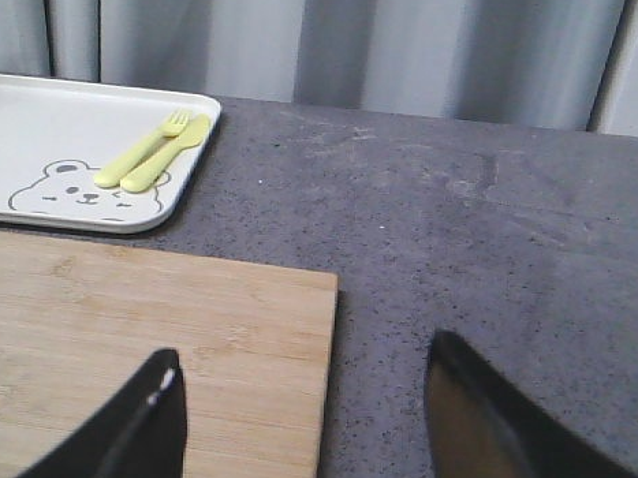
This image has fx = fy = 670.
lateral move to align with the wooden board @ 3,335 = Left: 16.3 centimetres
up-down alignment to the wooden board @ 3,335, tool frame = Down: 12.2 centimetres
